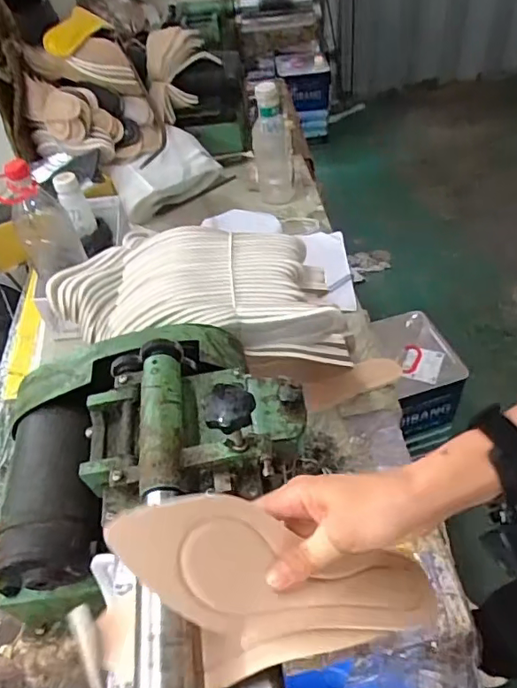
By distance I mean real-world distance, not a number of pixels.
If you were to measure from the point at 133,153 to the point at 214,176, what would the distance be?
0.181 metres

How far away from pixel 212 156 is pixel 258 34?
36.4cm

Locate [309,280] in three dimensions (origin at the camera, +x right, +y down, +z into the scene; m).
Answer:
(0.070, -0.087, 0.739)

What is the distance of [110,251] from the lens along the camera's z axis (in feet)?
2.744

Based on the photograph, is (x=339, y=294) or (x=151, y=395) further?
(x=339, y=294)

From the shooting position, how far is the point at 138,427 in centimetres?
47.2

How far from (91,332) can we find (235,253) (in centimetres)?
23.0

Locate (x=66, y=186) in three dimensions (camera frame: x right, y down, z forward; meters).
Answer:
(-0.346, -0.285, 0.973)

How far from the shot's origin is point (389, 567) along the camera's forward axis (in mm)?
383

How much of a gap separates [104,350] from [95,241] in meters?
0.521

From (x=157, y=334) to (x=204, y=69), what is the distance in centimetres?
86.8

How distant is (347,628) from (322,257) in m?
0.784

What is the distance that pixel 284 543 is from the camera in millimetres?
352

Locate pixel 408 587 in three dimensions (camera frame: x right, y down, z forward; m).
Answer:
(0.106, 0.173, 0.382)

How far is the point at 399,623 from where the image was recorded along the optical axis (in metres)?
0.362

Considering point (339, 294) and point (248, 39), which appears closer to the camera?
point (339, 294)

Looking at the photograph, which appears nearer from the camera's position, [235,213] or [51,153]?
[235,213]

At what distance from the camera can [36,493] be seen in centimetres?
49.3

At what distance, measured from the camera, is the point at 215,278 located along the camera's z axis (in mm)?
664

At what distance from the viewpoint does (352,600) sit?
357 millimetres

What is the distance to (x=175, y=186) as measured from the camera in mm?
1148

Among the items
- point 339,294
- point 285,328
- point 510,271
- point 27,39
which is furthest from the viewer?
point 510,271

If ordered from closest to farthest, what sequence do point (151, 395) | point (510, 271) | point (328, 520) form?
point (328, 520), point (151, 395), point (510, 271)
